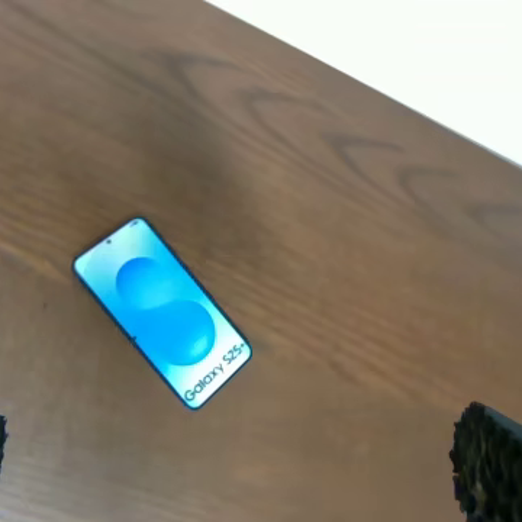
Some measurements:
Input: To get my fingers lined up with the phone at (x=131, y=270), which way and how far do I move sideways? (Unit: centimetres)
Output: 8.4 cm left
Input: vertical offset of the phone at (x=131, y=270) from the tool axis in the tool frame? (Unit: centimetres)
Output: 10.7 cm down
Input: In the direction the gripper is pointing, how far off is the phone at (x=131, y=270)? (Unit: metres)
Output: 0.278 m
